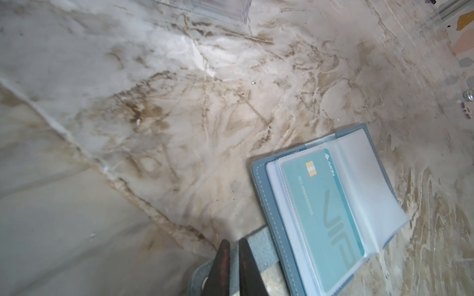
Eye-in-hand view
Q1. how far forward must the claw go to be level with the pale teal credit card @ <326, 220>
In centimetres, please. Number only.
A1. 2.9

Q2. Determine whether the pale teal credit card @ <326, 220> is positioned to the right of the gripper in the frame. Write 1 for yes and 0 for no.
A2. 1

